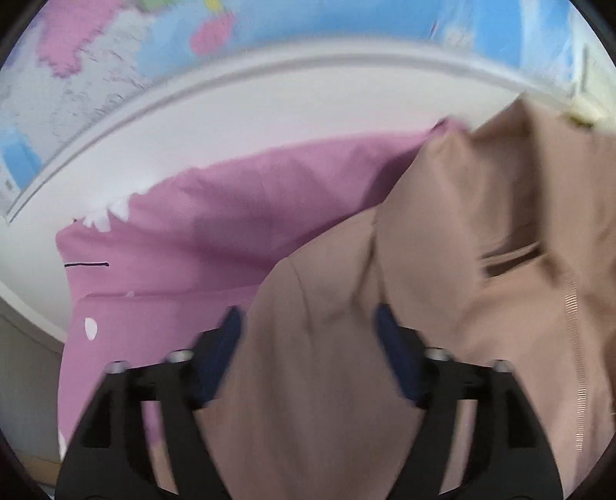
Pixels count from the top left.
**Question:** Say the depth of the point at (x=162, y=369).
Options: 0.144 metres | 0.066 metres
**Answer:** 0.066 metres

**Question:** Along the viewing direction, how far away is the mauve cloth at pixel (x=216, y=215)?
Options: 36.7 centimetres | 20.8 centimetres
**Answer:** 20.8 centimetres

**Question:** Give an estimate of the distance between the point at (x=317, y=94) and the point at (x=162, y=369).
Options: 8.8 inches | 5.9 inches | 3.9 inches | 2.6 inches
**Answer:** 8.8 inches

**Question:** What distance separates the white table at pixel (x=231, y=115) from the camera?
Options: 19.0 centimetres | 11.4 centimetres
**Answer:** 19.0 centimetres

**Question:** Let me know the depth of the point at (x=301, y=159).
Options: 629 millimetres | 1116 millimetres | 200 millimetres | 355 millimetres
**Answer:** 200 millimetres

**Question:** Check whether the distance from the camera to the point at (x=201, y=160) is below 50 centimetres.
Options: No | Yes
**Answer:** Yes

